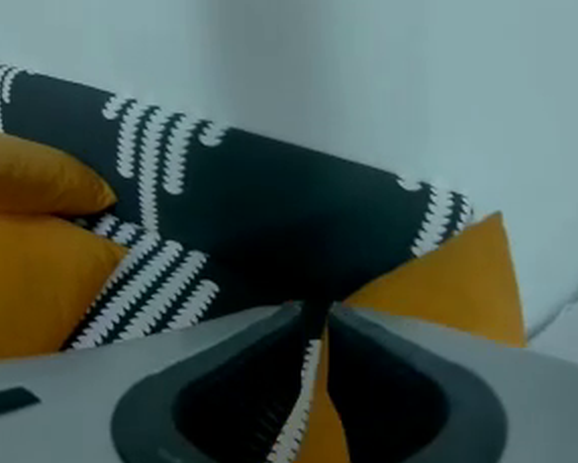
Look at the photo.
pixel (415, 180) camera distance (mm): 545
pixel (162, 94) depth (from camera) (mm): 598
measured depth of pixel (522, 138) (mm): 430
camera proximity pixel (91, 29) vs pixel (530, 152): pixel (530, 152)
pixel (564, 233) distance to camera (mm): 524
estimated depth of pixel (322, 152) (mm): 573
3D distance between pixel (162, 94) and pixel (91, 29) (mm): 242
Euclidean pixel (415, 180)–pixel (564, 233) (mm): 374
